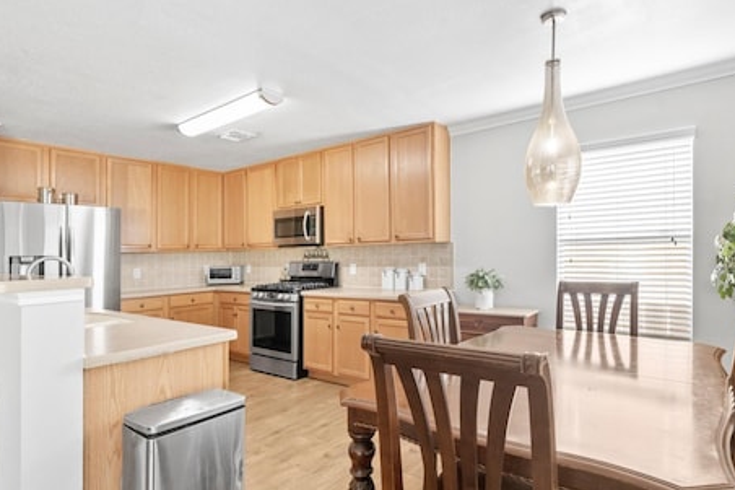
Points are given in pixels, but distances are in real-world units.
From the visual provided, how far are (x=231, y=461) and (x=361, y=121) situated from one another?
9.43 ft

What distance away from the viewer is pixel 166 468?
149cm

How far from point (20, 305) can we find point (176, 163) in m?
4.25

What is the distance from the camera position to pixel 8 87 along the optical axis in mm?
2959

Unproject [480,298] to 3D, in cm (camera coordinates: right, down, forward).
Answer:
(96, 46, 358)

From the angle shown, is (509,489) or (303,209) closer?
(509,489)

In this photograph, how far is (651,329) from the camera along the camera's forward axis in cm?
299

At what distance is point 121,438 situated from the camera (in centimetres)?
165

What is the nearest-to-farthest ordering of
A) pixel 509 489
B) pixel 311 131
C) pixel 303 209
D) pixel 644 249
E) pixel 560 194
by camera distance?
pixel 509 489 < pixel 560 194 < pixel 644 249 < pixel 311 131 < pixel 303 209

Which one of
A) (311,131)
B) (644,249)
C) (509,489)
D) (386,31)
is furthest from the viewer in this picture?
(311,131)

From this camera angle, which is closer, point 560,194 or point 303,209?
point 560,194

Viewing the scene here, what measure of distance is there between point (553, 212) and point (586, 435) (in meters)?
2.68

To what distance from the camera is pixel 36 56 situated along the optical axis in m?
2.54

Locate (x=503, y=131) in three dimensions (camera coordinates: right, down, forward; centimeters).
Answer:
(120, -100, 373)

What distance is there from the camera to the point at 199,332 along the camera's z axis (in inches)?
74.4

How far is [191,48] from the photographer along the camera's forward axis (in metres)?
2.43

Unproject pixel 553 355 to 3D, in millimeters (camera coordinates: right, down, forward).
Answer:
(838, 497, 1873)

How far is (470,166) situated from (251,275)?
3553mm

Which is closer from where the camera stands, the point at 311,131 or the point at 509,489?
the point at 509,489

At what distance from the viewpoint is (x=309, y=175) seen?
479 cm

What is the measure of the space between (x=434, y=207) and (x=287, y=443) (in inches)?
88.5

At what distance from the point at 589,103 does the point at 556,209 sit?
2.74 feet

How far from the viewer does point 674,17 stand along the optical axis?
2114mm
